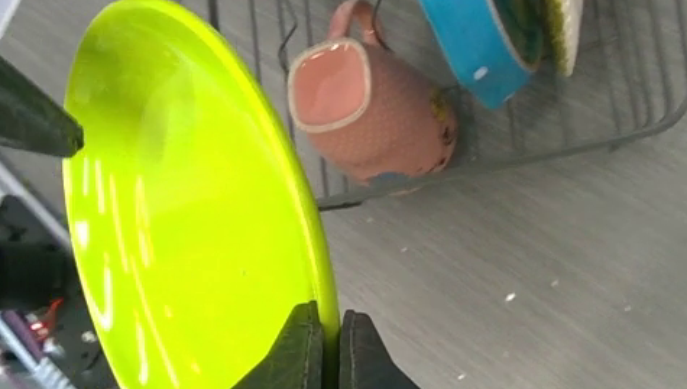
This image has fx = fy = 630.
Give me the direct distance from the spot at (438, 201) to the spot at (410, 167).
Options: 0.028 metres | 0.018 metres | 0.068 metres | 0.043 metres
0.068 metres
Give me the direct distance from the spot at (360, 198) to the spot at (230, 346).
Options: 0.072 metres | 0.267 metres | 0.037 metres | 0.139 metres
0.267 metres
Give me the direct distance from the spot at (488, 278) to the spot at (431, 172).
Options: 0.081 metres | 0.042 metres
0.081 metres
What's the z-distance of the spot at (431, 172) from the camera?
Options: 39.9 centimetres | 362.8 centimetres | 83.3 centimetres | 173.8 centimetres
39.9 centimetres
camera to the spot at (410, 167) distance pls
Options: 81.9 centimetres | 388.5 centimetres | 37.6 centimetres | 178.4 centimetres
37.6 centimetres
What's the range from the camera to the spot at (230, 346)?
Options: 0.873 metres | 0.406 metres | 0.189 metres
0.189 metres
